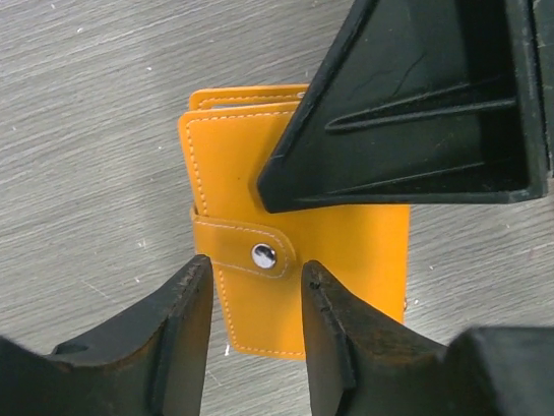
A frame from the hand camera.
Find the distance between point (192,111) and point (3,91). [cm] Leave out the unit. 21.0
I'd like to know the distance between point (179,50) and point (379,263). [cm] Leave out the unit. 20.7
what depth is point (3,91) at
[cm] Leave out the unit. 28.1
